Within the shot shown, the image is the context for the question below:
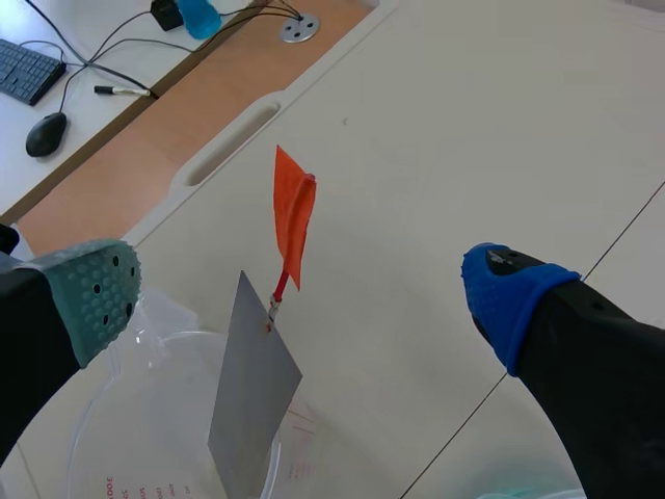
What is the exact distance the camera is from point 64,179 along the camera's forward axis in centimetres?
71.5

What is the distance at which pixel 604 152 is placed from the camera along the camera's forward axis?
0.257 m

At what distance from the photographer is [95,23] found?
2.962ft

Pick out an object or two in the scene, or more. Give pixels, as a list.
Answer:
- clear beaker [156, 417]

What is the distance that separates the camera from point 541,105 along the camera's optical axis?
28.4 cm

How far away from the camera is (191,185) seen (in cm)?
34.2

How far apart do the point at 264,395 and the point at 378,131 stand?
224 millimetres

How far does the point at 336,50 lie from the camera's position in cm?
35.6

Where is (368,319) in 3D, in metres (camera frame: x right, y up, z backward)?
(0.018, -0.045, -0.250)

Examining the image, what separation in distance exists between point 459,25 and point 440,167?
0.143 metres

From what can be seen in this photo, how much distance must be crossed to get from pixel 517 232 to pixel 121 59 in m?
0.872

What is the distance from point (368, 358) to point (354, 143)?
0.525 ft

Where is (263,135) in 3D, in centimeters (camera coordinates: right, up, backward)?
(-6.2, 9.2, -33.5)

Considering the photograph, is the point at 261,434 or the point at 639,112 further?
the point at 639,112

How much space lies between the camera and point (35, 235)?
675mm

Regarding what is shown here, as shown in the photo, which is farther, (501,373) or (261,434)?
(501,373)

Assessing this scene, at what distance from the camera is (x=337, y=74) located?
13.60 inches
